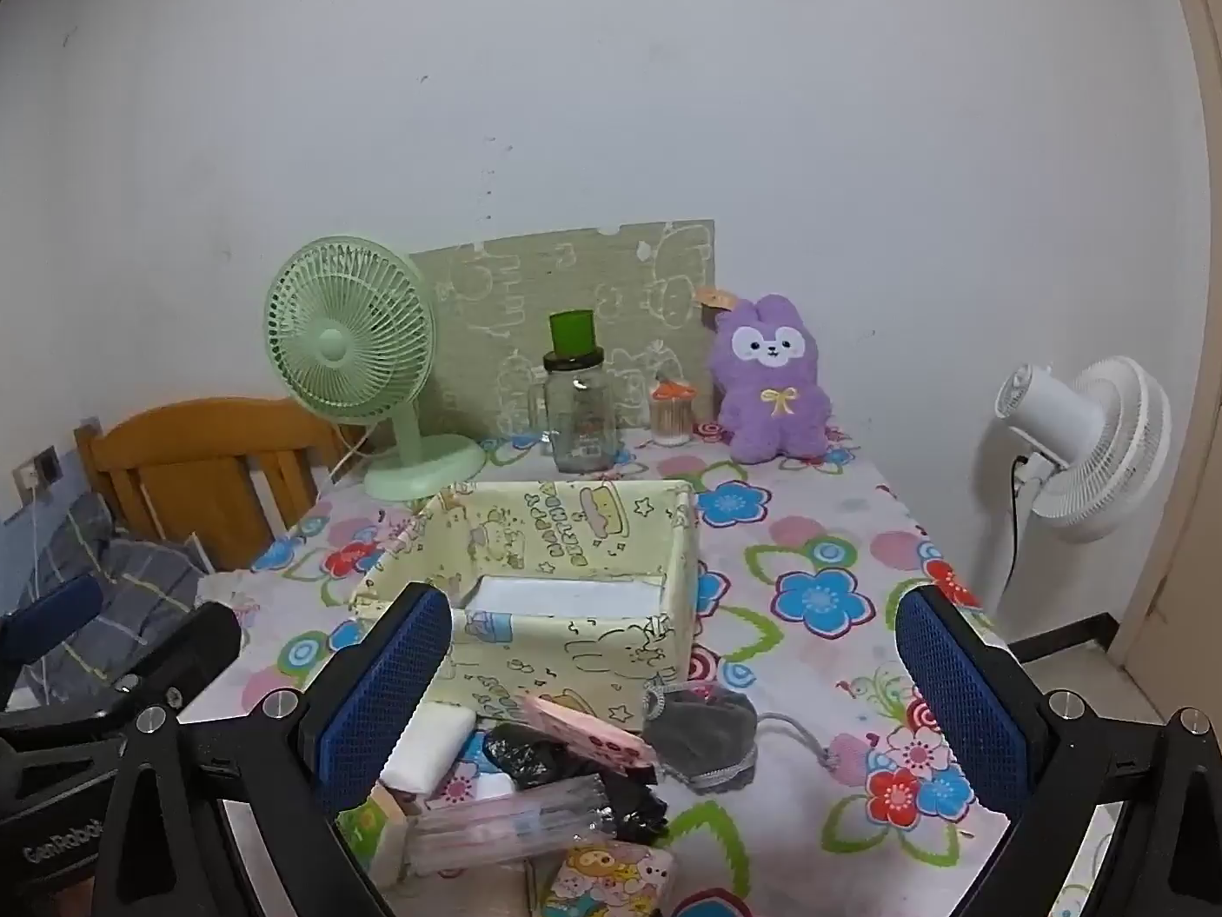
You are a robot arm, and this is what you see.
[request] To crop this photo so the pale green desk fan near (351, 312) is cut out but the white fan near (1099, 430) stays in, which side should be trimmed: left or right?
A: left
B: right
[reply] A: left
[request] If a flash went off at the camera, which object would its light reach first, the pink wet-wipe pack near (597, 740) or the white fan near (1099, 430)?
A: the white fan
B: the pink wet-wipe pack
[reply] B: the pink wet-wipe pack
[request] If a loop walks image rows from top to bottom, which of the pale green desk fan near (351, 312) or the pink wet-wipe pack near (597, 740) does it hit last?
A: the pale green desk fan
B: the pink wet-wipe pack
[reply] B: the pink wet-wipe pack
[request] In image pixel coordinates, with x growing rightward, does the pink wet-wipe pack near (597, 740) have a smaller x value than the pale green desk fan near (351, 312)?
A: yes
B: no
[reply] B: no
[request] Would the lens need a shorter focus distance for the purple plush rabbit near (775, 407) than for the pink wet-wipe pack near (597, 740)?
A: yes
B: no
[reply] B: no
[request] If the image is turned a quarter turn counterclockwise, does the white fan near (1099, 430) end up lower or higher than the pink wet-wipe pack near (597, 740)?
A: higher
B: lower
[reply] A: higher
